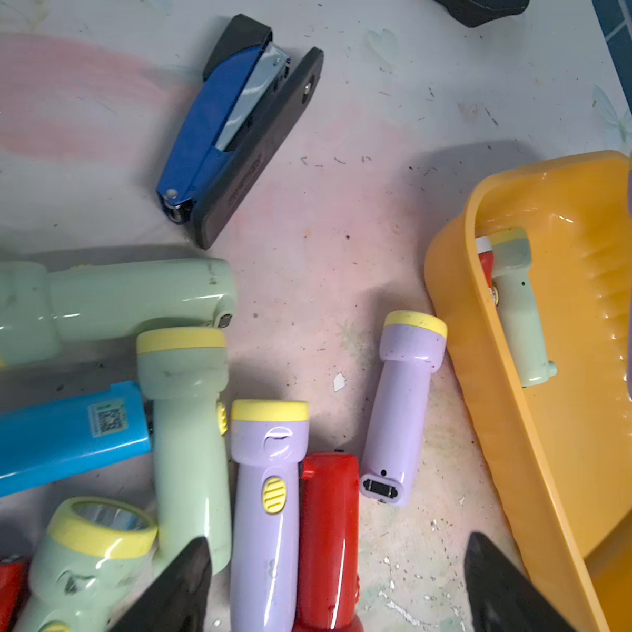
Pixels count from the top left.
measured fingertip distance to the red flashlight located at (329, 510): 4.7 inches
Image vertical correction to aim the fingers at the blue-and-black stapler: up
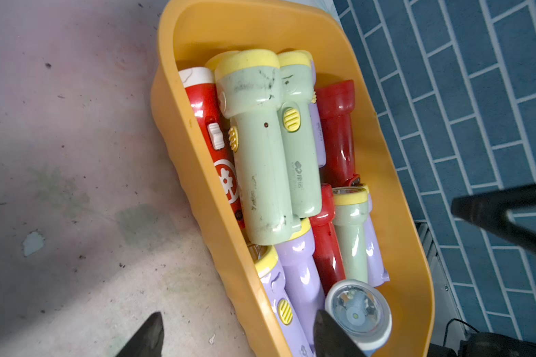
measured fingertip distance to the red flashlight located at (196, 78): 5.4 inches
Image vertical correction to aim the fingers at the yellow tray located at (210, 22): up
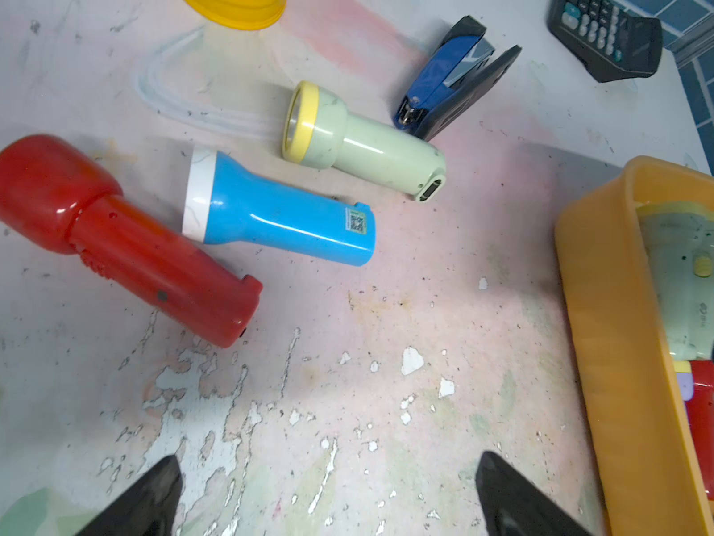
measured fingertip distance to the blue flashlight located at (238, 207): 4.7 inches
